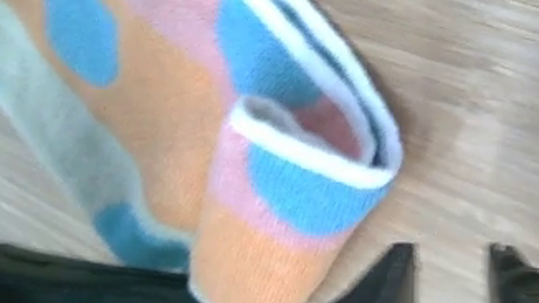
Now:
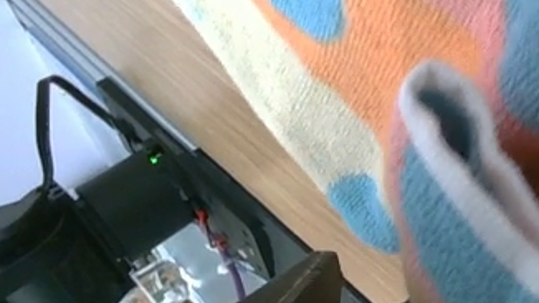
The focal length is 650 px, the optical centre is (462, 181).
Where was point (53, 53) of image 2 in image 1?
out of view
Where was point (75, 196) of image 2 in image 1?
out of view
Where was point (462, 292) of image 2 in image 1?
moved
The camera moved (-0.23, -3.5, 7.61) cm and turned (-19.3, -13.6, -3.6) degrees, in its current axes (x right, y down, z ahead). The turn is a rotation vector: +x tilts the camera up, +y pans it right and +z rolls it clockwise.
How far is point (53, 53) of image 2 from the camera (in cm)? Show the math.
Match in image 1: out of view, so can't triangulate
Depth ≈ 59.1 cm
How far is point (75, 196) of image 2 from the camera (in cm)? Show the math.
Match in image 1: out of view, so can't triangulate
Depth ≈ 41.3 cm
